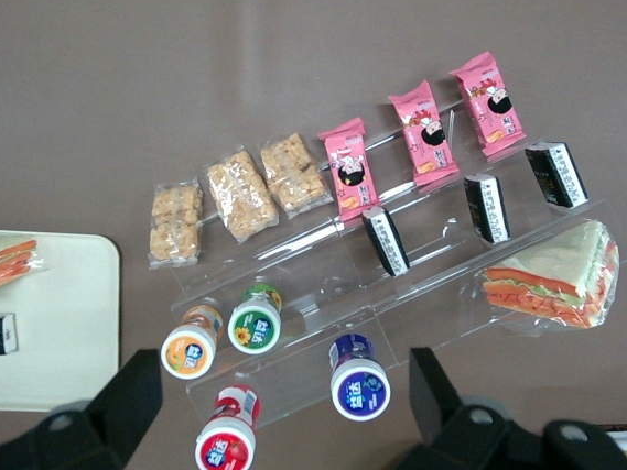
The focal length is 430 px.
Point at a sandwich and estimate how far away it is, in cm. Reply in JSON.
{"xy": [561, 280], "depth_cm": 38.5}
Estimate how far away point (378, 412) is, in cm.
39.4
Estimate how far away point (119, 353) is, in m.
0.624
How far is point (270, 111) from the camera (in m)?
0.595
